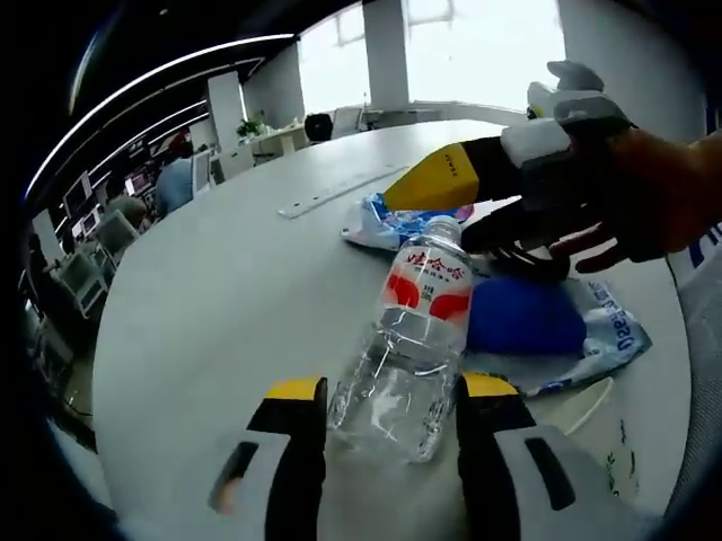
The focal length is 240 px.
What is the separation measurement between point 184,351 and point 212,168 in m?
2.992

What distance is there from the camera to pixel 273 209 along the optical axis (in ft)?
1.228

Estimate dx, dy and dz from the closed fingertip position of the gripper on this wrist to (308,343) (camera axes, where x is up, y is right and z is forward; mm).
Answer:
(1, -54, 46)

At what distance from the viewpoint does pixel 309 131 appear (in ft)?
6.689

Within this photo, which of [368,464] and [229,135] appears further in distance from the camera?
[229,135]

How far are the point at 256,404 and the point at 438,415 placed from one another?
0.122 meters

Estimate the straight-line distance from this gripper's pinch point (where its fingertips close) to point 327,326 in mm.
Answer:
71

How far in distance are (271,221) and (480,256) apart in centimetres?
30.1

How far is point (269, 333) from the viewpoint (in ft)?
0.588

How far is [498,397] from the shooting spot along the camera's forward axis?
0.261 ft

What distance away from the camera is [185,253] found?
0.309 m

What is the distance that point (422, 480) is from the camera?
9.3cm

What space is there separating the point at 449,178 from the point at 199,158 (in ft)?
6.876

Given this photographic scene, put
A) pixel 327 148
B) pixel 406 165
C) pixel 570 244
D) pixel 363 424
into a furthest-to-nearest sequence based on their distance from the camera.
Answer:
1. pixel 327 148
2. pixel 406 165
3. pixel 570 244
4. pixel 363 424

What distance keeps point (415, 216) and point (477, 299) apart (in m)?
0.108

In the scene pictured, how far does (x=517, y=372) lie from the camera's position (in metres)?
0.129

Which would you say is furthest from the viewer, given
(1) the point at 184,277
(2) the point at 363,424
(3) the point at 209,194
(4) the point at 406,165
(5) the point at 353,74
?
(5) the point at 353,74

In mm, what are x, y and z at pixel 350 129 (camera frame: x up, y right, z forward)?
(1600, -356, 2200)

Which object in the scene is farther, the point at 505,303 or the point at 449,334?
the point at 505,303

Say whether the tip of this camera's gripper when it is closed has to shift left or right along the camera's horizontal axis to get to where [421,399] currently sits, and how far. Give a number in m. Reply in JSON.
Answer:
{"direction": "right", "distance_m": 0.019}

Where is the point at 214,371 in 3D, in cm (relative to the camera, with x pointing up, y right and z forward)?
(-7.8, -14.0, 15.0)

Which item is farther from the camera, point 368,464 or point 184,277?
point 184,277

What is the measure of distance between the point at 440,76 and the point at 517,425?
9.660 ft

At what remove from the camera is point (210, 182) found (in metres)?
1.730

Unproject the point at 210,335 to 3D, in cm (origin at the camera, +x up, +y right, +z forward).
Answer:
(-5.5, -16.4, 17.8)

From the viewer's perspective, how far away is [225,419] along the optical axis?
12.0 centimetres

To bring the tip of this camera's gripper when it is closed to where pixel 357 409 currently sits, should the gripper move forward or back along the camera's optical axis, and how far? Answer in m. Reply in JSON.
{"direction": "back", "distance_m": 0.032}
